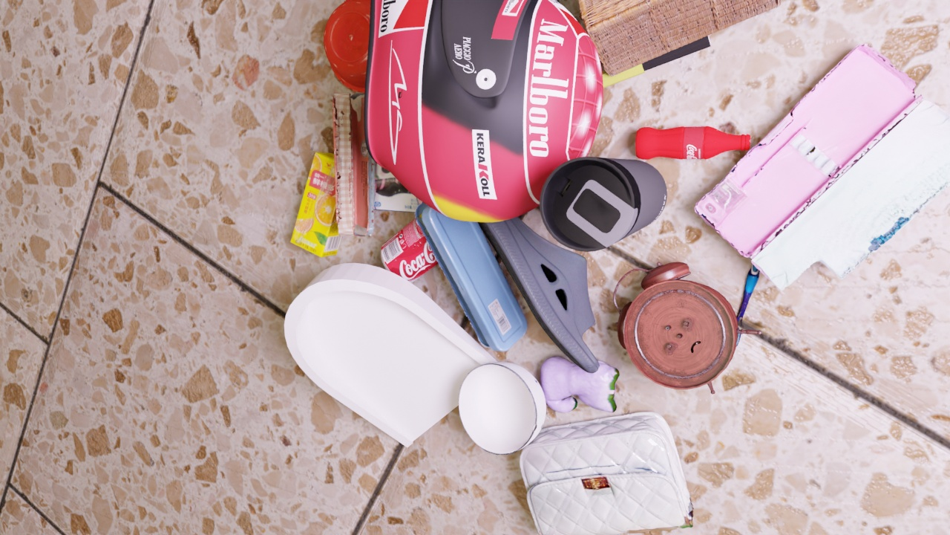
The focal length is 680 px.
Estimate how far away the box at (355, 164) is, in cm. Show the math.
Edge pixels: (350, 94), (356, 235)
Physical size parallel to the image plane ≈ 18.3 cm
Size in pixels = √((356 − 350)² + (235 − 94)²) = 141 px
Depth = focal length × physical size ÷ size in pixels = 680 × 18.3 ÷ 141 = 88.3 cm
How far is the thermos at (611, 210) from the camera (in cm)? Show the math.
Edge pixels: (540, 202), (666, 202)
Physical size parallel to the image plane ≈ 12.8 cm
Size in pixels = 666 − 540 = 126 px
Depth = focal length × physical size ÷ size in pixels = 680 × 12.8 ÷ 126 = 69.1 cm
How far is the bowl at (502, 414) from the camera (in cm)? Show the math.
Edge pixels: (500, 362), (500, 454)
Physical size parallel to the image plane ≈ 11.6 cm
Size in pixels = 454 − 362 = 92 px
Depth = focal length × physical size ÷ size in pixels = 680 × 11.6 ÷ 92 = 85.7 cm
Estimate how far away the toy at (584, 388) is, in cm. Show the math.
Edge pixels: (539, 378), (618, 378)
Physical size parallel to the image plane ≈ 9.7 cm
Size in pixels = 618 − 539 = 79 px
Depth = focal length × physical size ÷ size in pixels = 680 × 9.7 ÷ 79 = 83.5 cm
